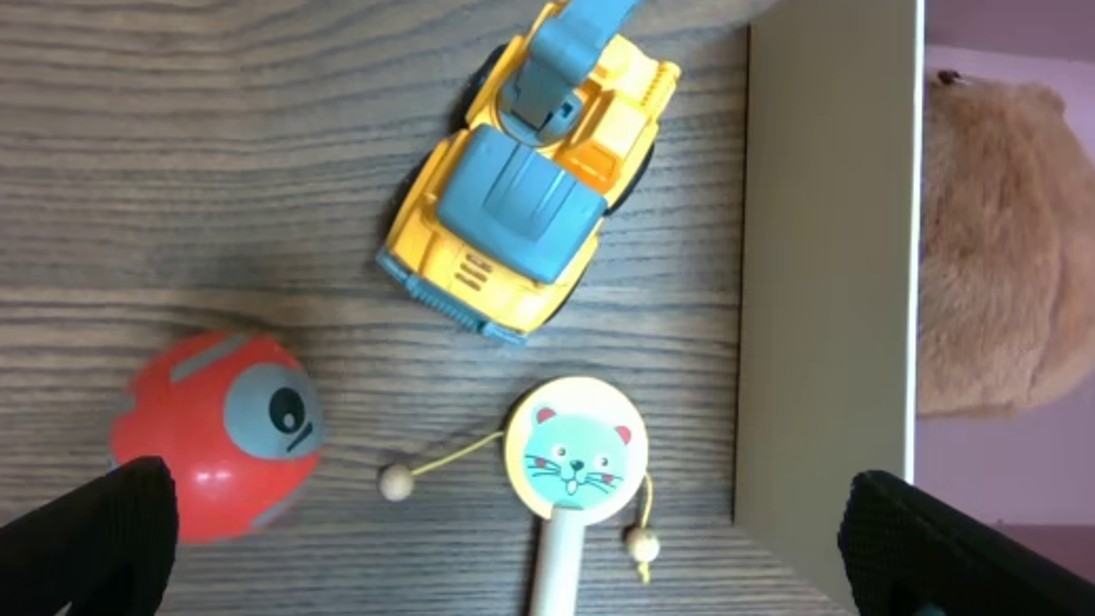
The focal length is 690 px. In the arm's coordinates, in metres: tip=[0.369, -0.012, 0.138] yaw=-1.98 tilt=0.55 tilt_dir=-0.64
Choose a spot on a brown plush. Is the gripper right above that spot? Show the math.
Brown plush: at (1024, 237)
Spot straight below the gripper: (452, 377)
Error right in the image ≈ 0.149 m
Error up in the image ≈ 0.045 m
Image right, in the arm's axes = (cos(yaw), sin(yaw)) = (cos(-1.98), sin(-1.98)) = (-0.398, -0.917)
Image up, in the arm's axes = (-sin(yaw), cos(yaw)) = (0.917, -0.398)
Move = error right * image right + error up * image up = 0.149 * (-0.398, -0.917) + 0.045 * (0.917, -0.398) = (-0.018, -0.155) m
Target = tip + move = (0.369, -0.012) + (-0.018, -0.155) = (0.351, -0.167) m
Distance to move = sqrt((-0.018)^2 + (-0.155)^2) = 0.156 m
Lined up (within 0.02 m)? 0.156 >= 0.02, so no
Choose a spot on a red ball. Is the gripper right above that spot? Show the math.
Red ball: at (222, 416)
Spot straight below the gripper: (452, 377)
Error right in the image ≈ -0.062 m
Error up in the image ≈ -0.004 m
Image right, in the arm's axes = (cos(yaw), sin(yaw)) = (cos(-1.98), sin(-1.98)) = (-0.398, -0.917)
Image up, in the arm's axes = (-sin(yaw), cos(yaw)) = (0.917, -0.398)
Move = error right * image right + error up * image up = -0.062 * (-0.398, -0.917) + (-0.004) * (0.917, -0.398) = (0.021, 0.058) m
Target = tip + move = (0.369, -0.012) + (0.021, 0.058) = (0.390, 0.046) m
Distance to move = sqrt(0.021^2 + 0.058^2) = 0.062 m
Lined up (within 0.02 m)? 0.062 >= 0.02, so no
